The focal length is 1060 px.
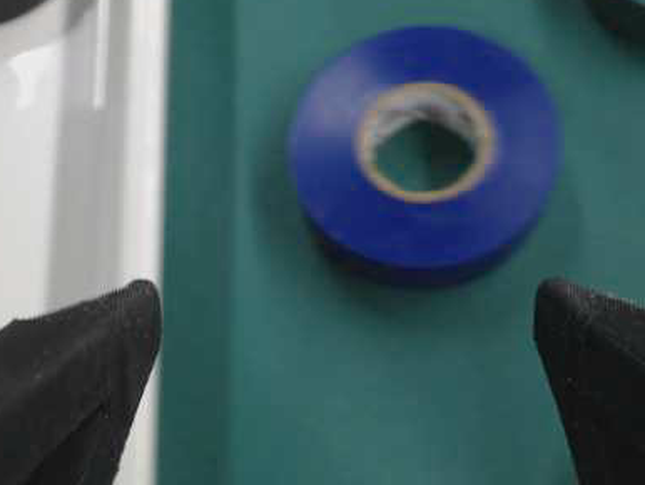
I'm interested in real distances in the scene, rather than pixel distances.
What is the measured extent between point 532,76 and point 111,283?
130mm

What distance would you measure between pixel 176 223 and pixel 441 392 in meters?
0.091

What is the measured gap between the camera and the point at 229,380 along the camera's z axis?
0.976ft

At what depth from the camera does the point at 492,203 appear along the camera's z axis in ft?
0.956

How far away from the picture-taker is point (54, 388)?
12.5cm

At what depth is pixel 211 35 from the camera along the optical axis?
1.114ft

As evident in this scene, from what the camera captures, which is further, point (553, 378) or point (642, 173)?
point (642, 173)

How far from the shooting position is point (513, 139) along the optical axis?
29.8 centimetres

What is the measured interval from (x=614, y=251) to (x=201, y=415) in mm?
123

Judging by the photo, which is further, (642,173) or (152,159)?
(642,173)

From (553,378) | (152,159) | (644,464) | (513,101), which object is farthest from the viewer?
(513,101)

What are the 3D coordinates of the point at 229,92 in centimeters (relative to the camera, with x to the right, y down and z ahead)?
(-2.8, -4.6, 33.2)

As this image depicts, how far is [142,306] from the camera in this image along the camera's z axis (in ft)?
0.540

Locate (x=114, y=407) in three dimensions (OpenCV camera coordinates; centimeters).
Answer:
(-3.0, 2.3, 15.3)

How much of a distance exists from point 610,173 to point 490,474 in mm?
94

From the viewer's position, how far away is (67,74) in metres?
0.335

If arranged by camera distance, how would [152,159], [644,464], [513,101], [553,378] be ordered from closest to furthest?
1. [644,464]
2. [553,378]
3. [152,159]
4. [513,101]

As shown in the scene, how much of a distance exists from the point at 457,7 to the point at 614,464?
223 millimetres

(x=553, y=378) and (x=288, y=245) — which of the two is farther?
(x=288, y=245)

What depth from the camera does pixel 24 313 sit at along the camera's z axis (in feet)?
1.006

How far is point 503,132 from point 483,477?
0.306 feet

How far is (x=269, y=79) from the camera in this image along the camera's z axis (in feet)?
1.090

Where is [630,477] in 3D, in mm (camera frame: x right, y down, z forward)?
(39, 30, 137)
